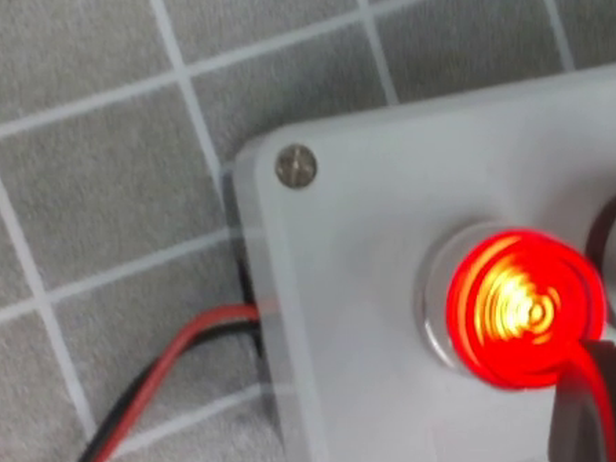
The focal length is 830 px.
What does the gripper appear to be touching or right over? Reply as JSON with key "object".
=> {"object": "red button"}
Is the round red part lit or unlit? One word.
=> Lit
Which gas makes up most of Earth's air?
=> Nitrogen makes up most of Earth's air.
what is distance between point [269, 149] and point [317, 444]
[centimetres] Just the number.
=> 5.0
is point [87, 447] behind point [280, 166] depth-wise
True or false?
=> True.
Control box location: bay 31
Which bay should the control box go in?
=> The control box should go in bay 31.
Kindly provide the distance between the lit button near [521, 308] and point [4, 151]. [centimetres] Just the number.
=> 12.4
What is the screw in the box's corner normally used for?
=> It is normally used to fasten the box's cover in place.
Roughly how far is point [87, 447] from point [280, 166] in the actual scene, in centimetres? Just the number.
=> 9.7
